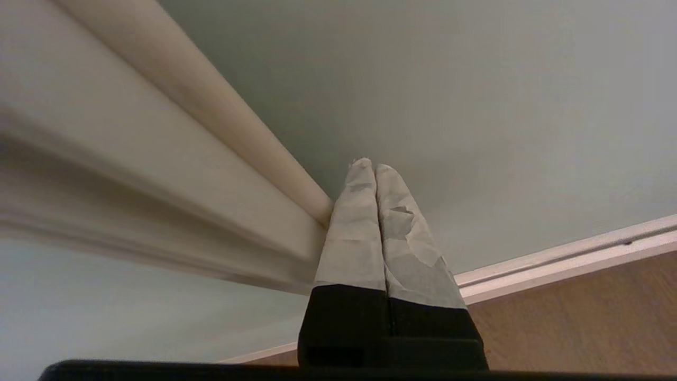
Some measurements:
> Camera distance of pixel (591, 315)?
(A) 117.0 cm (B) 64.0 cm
B
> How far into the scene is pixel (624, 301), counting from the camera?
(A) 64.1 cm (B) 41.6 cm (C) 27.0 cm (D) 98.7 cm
A
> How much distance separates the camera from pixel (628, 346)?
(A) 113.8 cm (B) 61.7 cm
B
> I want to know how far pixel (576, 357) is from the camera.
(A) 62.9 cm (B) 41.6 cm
A
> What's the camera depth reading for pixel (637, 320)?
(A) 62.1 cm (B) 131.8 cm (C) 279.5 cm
A
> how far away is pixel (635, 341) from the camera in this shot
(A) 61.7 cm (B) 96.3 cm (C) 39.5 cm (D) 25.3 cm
A
